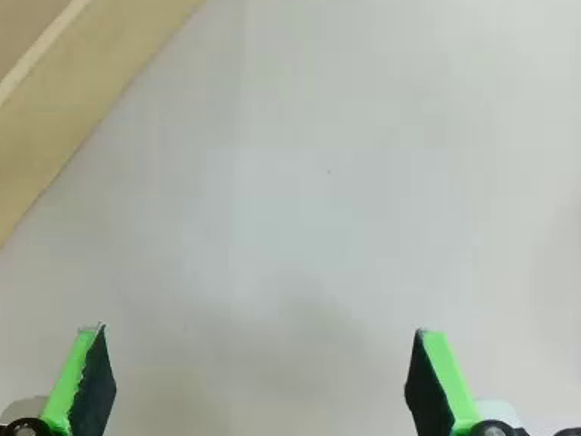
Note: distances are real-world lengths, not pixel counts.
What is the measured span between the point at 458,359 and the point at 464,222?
72 millimetres

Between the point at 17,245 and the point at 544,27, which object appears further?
the point at 544,27

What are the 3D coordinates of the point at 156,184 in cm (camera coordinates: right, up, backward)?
(-6.2, 1.5, -25.0)

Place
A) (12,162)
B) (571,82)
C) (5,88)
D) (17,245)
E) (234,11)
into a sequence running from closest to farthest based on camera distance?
1. (5,88)
2. (12,162)
3. (17,245)
4. (234,11)
5. (571,82)

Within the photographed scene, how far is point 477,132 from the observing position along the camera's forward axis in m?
0.289

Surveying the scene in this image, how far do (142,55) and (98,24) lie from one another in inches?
2.65

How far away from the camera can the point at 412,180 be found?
0.910 feet

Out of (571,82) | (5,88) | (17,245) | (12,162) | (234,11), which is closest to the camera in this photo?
(5,88)

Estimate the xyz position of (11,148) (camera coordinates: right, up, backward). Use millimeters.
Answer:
(-94, 23, -168)

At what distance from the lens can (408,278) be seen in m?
0.271

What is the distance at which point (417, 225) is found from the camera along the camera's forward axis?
0.903 feet

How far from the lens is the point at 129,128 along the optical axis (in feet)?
0.820

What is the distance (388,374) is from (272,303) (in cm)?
6.9

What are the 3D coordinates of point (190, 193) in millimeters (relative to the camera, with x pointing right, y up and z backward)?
(-46, 11, -253)

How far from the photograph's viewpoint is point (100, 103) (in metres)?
0.227

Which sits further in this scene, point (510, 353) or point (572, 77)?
point (572, 77)

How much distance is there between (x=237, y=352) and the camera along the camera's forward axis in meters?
0.250

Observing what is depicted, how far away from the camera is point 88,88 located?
0.199 m

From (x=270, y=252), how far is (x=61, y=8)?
153mm

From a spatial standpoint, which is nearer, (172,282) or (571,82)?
(172,282)

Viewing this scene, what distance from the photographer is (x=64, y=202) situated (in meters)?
0.240

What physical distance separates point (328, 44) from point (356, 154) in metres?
0.060

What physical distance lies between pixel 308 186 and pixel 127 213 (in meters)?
0.087
